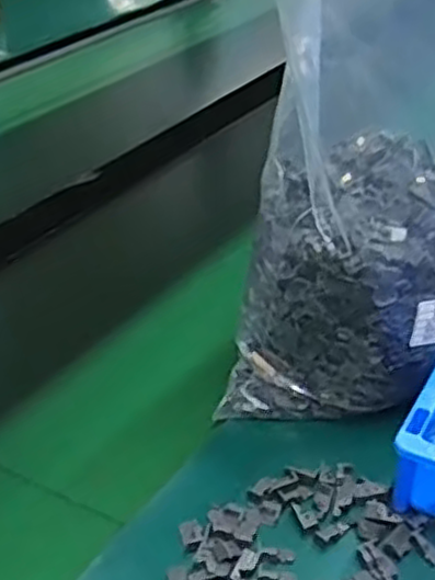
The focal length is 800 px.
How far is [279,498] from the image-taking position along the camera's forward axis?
0.477 metres

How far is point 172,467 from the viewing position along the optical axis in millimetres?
516

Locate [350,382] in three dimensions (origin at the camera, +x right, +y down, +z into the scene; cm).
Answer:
(8.4, 5.9, 50.7)

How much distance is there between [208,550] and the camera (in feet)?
1.445

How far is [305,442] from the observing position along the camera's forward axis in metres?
0.523

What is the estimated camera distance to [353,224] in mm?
462

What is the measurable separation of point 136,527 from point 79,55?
3.078 ft

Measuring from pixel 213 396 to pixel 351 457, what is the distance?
0.123 m

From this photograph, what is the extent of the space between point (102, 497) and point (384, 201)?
253 mm

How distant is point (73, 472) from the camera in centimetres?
52.2

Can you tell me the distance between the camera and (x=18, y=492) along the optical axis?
513mm

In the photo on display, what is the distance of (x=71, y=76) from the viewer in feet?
3.949

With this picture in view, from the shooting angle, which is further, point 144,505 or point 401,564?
point 144,505

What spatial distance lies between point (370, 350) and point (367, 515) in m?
0.101

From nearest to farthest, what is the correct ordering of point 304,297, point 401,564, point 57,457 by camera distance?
1. point 401,564
2. point 304,297
3. point 57,457

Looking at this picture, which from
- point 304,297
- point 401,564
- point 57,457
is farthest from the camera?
point 57,457

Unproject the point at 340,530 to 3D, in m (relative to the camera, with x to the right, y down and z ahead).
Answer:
(0.072, 0.142, 0.460)

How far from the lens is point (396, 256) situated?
0.448 metres

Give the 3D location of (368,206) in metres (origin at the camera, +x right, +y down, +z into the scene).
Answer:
(0.093, -0.050, 0.495)

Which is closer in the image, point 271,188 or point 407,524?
point 407,524

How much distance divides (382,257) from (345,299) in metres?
0.035

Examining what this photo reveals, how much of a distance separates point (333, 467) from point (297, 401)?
0.059m
